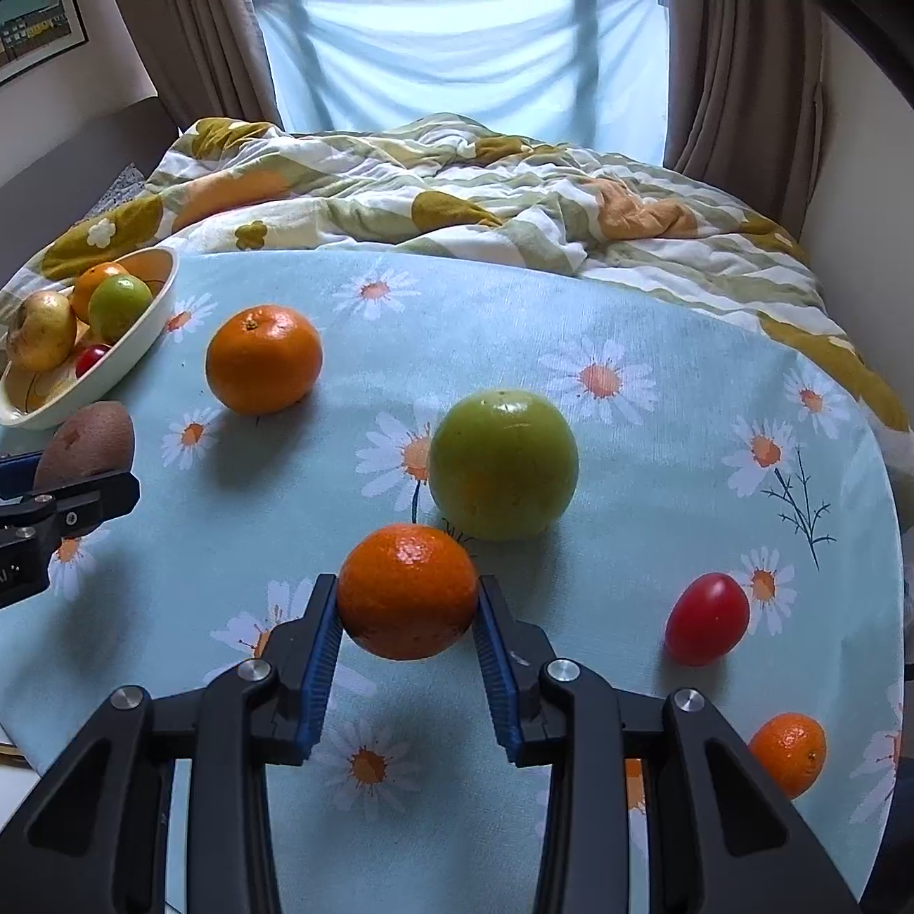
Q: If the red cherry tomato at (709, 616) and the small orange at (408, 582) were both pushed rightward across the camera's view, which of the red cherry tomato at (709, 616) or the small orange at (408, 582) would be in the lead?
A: the red cherry tomato
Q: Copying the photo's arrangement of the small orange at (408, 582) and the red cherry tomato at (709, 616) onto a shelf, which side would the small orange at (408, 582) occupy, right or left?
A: left
